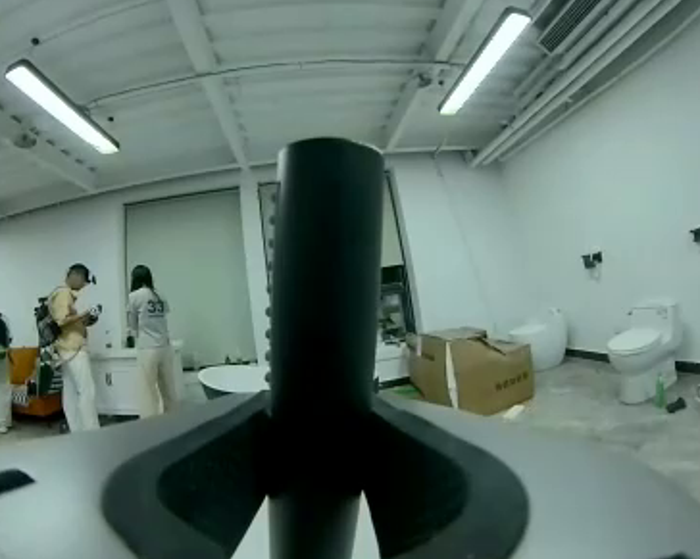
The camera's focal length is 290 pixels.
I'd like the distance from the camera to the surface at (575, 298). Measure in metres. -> 2.810 m
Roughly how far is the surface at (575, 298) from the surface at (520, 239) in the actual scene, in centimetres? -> 104.8 cm
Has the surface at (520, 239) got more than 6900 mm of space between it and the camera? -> No
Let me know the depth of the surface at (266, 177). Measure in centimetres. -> 323.0 cm
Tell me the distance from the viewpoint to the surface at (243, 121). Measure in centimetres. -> 247.2 cm
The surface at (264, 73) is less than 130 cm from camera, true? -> No
